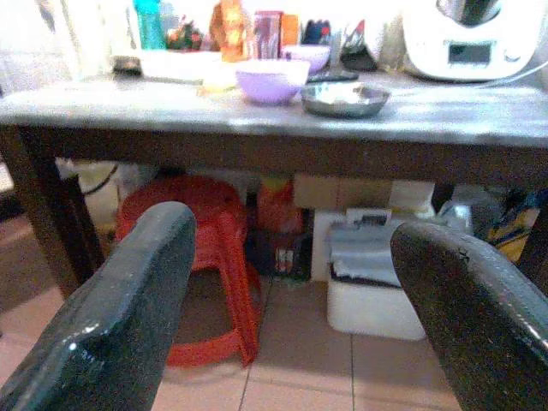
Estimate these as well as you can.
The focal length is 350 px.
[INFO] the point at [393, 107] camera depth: 24.5 inches
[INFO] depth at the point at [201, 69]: 32.7 inches
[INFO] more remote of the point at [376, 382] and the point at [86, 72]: the point at [86, 72]
